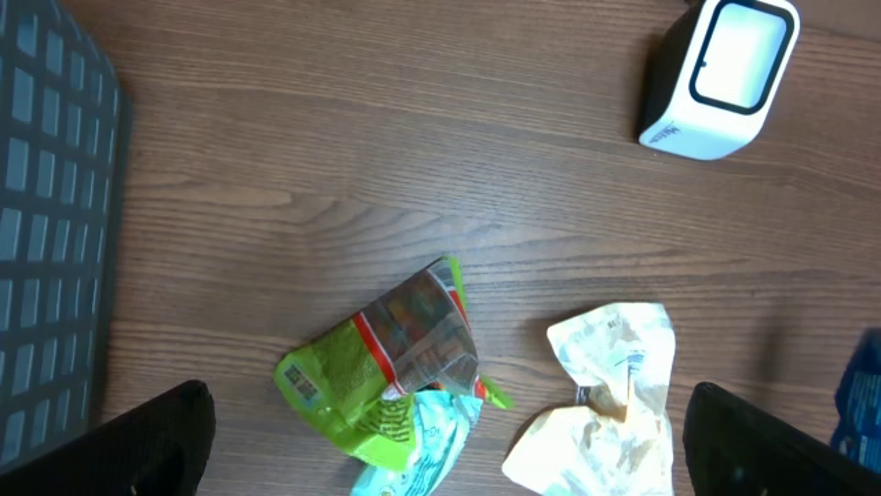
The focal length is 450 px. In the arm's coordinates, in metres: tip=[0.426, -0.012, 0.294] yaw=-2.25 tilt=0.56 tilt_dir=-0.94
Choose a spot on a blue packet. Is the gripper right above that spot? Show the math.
Blue packet: at (445, 412)
Going straight down, the gripper lands at: (387, 319)
Error right in the image: about 0.045 m
Error up in the image: about -0.069 m
Image right, in the arm's axes = (cos(yaw), sin(yaw)) = (cos(-2.25), sin(-2.25)) = (-0.628, -0.778)
Image up, in the arm's axes = (-sin(yaw), cos(yaw)) = (0.778, -0.628)
Move = error right * image right + error up * image up = 0.045 * (-0.628, -0.778) + (-0.069) * (0.778, -0.628) = (-0.082, 0.008) m
Target = tip + move = (0.426, -0.012) + (-0.082, 0.008) = (0.344, -0.004) m
Distance to move = sqrt((-0.082)^2 + 0.008^2) = 0.082 m
Lined up (within 0.02 m)? 0.082 >= 0.02, so no
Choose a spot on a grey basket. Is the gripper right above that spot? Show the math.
Grey basket: at (65, 109)
Going straight down, the gripper lands at: (387, 319)
Error right in the image: about -0.203 m
Error up in the image: about 0.134 m
Image right, in the arm's axes = (cos(yaw), sin(yaw)) = (cos(-2.25), sin(-2.25)) = (-0.628, -0.778)
Image up, in the arm's axes = (-sin(yaw), cos(yaw)) = (0.778, -0.628)
Move = error right * image right + error up * image up = -0.203 * (-0.628, -0.778) + 0.134 * (0.778, -0.628) = (0.232, 0.074) m
Target = tip + move = (0.426, -0.012) + (0.232, 0.074) = (0.658, 0.062) m
Distance to move = sqrt(0.232^2 + 0.074^2) = 0.244 m
Lined up (within 0.02 m)? 0.244 >= 0.02, so no
